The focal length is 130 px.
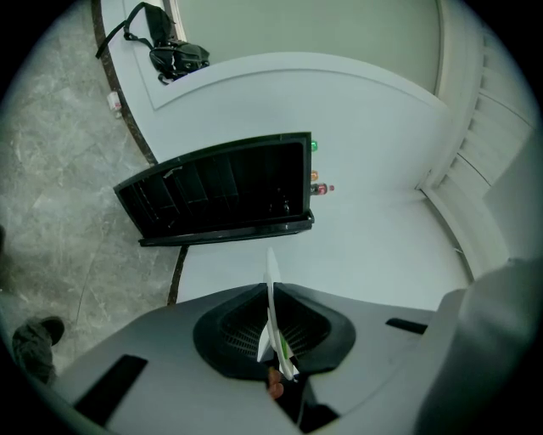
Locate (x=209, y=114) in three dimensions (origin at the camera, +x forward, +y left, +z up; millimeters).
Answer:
(569, 354, 598)

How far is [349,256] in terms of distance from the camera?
2.638 ft

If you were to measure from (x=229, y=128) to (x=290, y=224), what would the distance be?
65.0 centimetres

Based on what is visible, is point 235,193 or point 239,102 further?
point 235,193

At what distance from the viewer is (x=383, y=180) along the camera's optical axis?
92.6cm

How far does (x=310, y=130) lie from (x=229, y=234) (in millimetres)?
753

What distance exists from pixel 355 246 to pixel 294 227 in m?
0.579

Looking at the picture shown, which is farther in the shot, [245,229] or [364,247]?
[364,247]

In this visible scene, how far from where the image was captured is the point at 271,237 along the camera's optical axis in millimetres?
986

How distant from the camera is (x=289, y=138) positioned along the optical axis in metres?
0.414

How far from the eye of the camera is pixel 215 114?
57.5cm

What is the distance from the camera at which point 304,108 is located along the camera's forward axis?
58.2 cm

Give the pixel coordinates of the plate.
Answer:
[272,314]

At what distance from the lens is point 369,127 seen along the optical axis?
2.064 ft

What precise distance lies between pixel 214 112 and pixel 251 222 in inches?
25.94

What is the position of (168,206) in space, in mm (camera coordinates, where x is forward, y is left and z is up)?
(752, 716, 92)

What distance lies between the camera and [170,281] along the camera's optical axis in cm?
84.7
